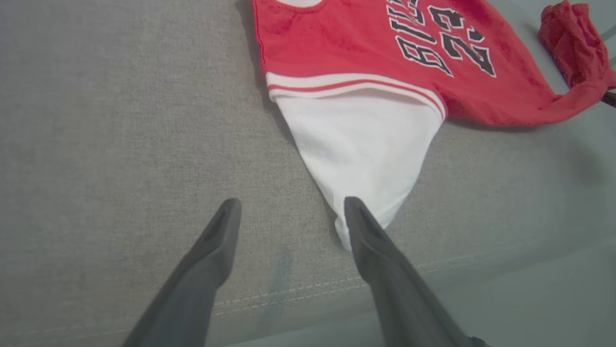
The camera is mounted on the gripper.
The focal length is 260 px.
Seen from the camera, the spot at (187, 231) lies at a depth of 0.142 metres.
Seen from the camera, the spot at (424, 254) lies at a depth of 0.197 metres.
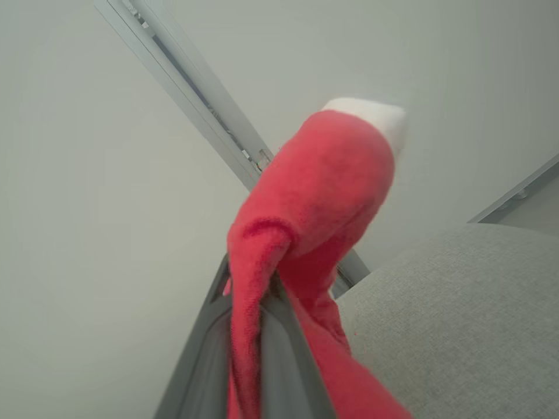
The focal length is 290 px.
Seen from the camera, the spot at (442, 32) lies at a depth of 0.525 metres.
Seen from the camera, the spot at (479, 331) lies at a depth of 0.220 metres.
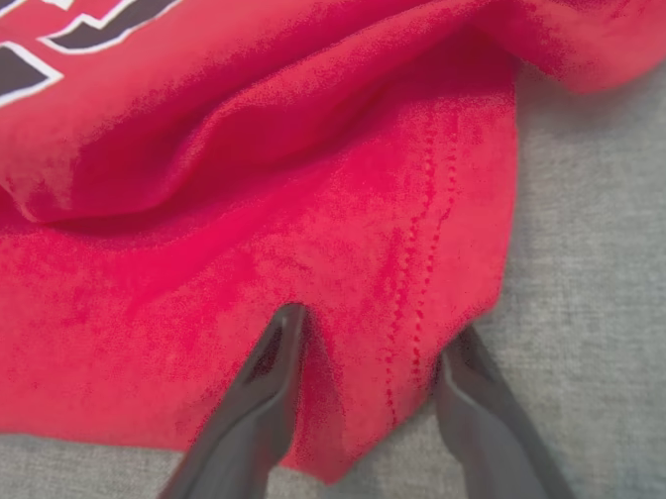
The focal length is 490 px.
Seen from the camera, the spot at (657, 457) lies at a depth of 0.073 metres.
Seen from the camera, the spot at (601, 199) lies at a depth of 0.092 metres.
